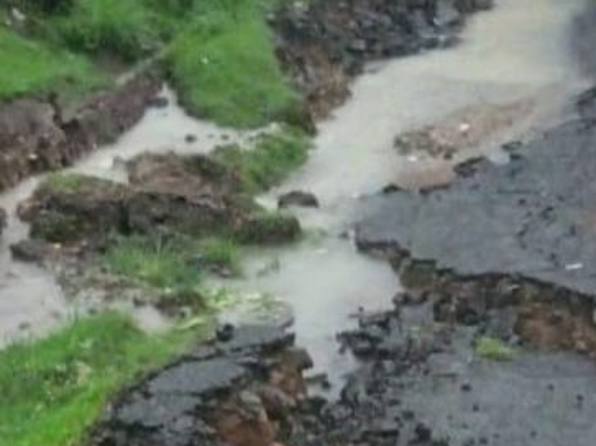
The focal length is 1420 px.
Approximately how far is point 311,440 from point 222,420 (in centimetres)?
63

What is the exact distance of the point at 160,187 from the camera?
11687 millimetres

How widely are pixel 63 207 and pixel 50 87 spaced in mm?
2368

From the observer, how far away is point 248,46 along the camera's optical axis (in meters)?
14.6

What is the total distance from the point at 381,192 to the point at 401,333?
2925mm

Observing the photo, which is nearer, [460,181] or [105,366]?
[105,366]

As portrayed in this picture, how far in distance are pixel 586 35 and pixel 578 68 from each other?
1207 millimetres

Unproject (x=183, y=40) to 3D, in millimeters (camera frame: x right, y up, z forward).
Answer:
(-1231, 1960, 15078)

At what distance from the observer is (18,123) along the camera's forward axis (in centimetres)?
1230

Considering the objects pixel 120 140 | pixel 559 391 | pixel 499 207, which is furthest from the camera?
pixel 120 140

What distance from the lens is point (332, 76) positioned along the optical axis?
1522cm

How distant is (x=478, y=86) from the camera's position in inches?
580

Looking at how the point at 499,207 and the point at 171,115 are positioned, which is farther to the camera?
the point at 171,115

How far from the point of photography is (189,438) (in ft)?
23.1

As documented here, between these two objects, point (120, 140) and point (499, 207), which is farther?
point (120, 140)

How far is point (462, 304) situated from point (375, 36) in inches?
313

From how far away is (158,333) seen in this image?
29.2 feet

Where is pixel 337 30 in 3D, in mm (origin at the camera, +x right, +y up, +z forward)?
(458, 2240, 16388)

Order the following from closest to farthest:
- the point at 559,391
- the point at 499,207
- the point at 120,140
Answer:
the point at 559,391 → the point at 499,207 → the point at 120,140

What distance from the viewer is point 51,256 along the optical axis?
411 inches

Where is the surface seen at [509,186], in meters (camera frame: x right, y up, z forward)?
(1.65, 0.29, 11.09)

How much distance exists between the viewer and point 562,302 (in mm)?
8659

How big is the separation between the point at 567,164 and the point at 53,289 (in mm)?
4224
